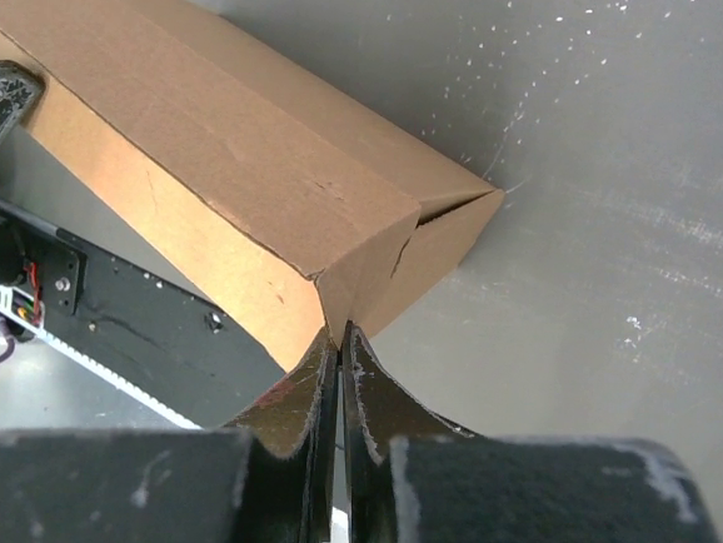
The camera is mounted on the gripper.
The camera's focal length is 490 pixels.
(1) What depth would a depth sensor at the camera report for the surface at x=707, y=133? Roughly is fine.
Solution: 267 millimeters from the camera.
(2) The surface at x=427, y=30 is how far from the surface at x=548, y=173? Roughly is fine.
Solution: 121 millimeters
(3) Taking depth into account, what's the distance between the surface at x=598, y=320 and the surface at x=407, y=426? Roughly is fine.
Solution: Estimated: 268 millimeters.
(4) Does the surface at x=444, y=190 appear closer to the camera than the surface at x=662, y=64 in this picture?
Solution: Yes.
(5) For this image, is the surface at x=548, y=173 less than 500 millimeters away from the camera?
Solution: Yes.
(6) camera to the surface at x=427, y=30 distance pls
Roughly is fine.
Solution: It's 316 millimeters away.
(7) Need depth of the surface at x=598, y=320 from the camera. Roughly is fine.
Solution: Its depth is about 305 millimeters.
